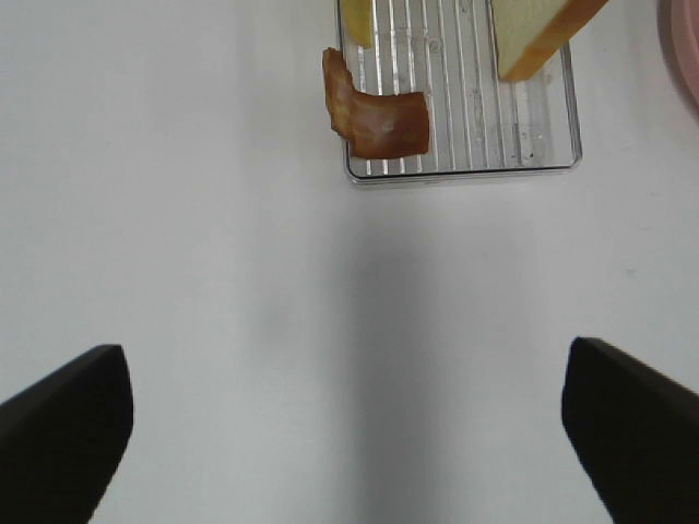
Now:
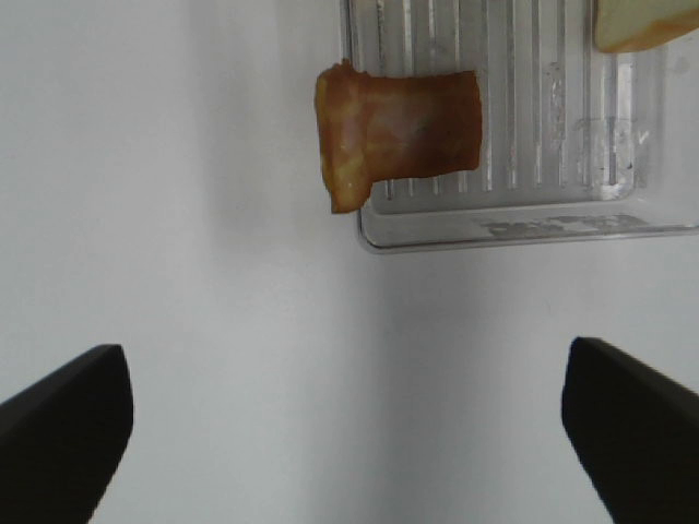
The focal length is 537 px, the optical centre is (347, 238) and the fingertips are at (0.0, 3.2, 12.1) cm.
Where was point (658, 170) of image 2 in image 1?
[549, 157]
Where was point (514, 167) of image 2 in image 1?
[453, 155]
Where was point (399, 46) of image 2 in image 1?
[373, 77]
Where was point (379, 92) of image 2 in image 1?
[361, 101]
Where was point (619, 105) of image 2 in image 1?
[520, 116]
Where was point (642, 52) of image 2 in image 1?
[530, 81]
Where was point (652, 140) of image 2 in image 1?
[544, 140]
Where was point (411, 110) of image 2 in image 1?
[382, 116]
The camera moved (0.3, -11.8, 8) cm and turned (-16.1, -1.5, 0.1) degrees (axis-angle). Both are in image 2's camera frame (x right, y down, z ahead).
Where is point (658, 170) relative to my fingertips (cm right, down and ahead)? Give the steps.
Match in image 1: (549, 157)
Lens distortion: small
Without the rotation = (549, 157) rotated by (16.1, 1.5, -0.1) degrees = (584, -11)
Parallax in y = -11 − 170 = -181 px
Pixels from centre = -11 − 238 = -249 px
Depth = (focal length × move down − pixels from centre × move ahead) / parallax = (537 × (-11.8) − (-249) × 8) / (-181) = (-6336.6 − (-1992)) / (-181) = -4344.6 / (-181) = 24.0 cm
Right of the camera ≈ 13.7 cm
Down from the camera ≈ -3.0 cm
From the fingertips = (right, down, depth) − fingertips = (13.7, -3.0, 24.0) − (0.0, 3.2, 12.1) = (13.7, -6.2, 11.9) cm
If I closed now, would that point be between the fingertips? no
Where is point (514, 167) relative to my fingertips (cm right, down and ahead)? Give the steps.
Match in image 1: (453, 155)
Lens distortion: small
Without the rotation = (453, 155) rotated by (16.1, 1.5, -0.1) degrees = (478, -12)
Parallax in y = -12 − 167 = -179 px
Pixels from centre = -12 − 238 = -250 px
Depth = (focal length × move down − pixels from centre × move ahead) / parallax = (537 × (-11.8) − (-250) × 8) / (-179) = (-6336.6 − (-2000)) / (-179) = -4336.6 / (-179) = 24.2 cm
Right of the camera = (x − centre x) × depth / focal length = (514 − 347) × 24.2 / 537 = 7.5 cm
Down from the camera = (y − centre y) × depth / focal length = (167 − 238) × 24.2 / 537 = -3.2 cm
From the fingertips = (right, down, depth) − fingertips = (7.5, -3.2, 24.2) − (0.0, 3.2, 12.1) = (7.5, -6.4, 12.1) cm
If I closed now, would that point be between the fingertips? no
